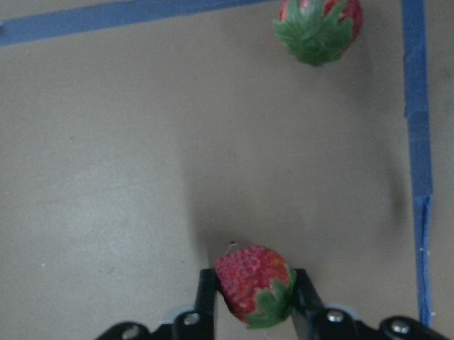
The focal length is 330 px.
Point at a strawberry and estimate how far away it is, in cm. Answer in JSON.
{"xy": [256, 278], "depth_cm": 13.1}
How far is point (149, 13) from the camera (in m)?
0.149
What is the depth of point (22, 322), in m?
0.172
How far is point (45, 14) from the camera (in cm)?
14.9
